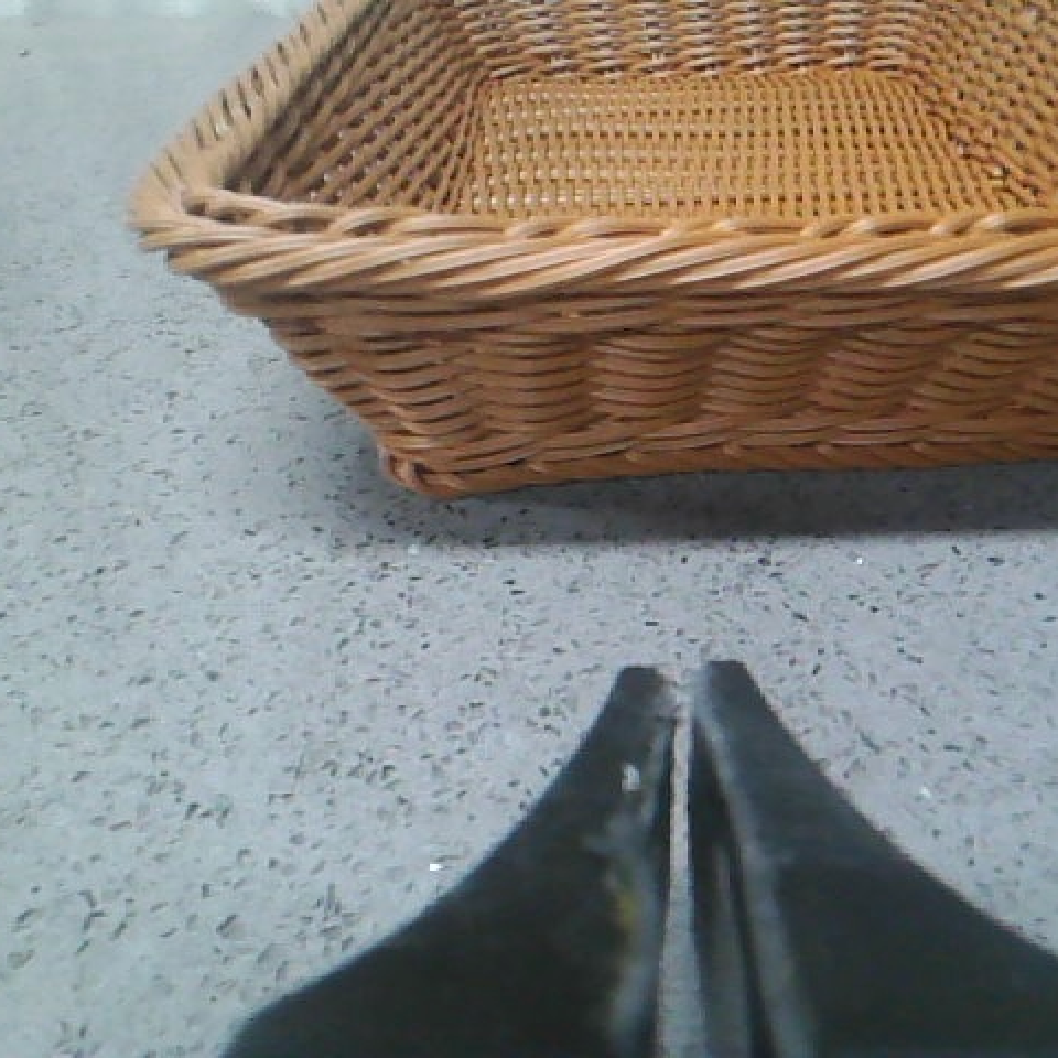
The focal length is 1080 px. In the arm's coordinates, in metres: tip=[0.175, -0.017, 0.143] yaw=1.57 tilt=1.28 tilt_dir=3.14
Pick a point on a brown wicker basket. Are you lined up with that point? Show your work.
Brown wicker basket: pixel (787, 309)
Going straight down, the gripper lands at: (659, 997)
Error right in the picture ≈ 0.018 m
Error up in the picture ≈ 0.090 m
Picture right, in the arm's axes = (cos(yaw), sin(yaw)) = (cos(1.57), sin(1.57)) = (0.001, 1.000)
Picture up, in the arm's axes = (-sin(yaw), cos(yaw)) = (-1.000, 0.001)
Move = error right × picture right + error up × picture up = 0.018 × (0.001, 1.000) + 0.090 × (-1.000, 0.001) = (-0.090, 0.018) m
Target = tip + move = (0.175, -0.017) + (-0.090, 0.018) = (0.085, 0.001) m
Distance to move = √((-0.090)² + 0.018²) = 0.092 m
Lined up (within 0.02 m)? 0.092 ≥ 0.02, so no
